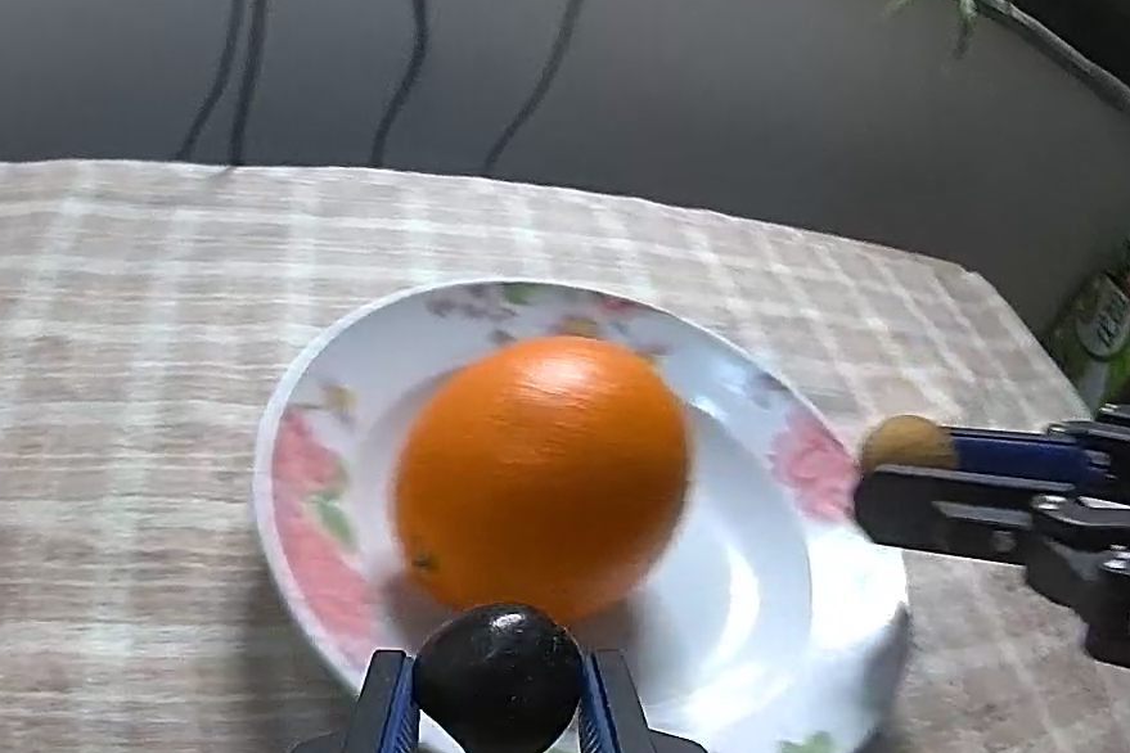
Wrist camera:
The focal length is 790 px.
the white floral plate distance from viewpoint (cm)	20.8
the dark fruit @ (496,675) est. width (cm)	2.4
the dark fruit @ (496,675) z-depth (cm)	11.2
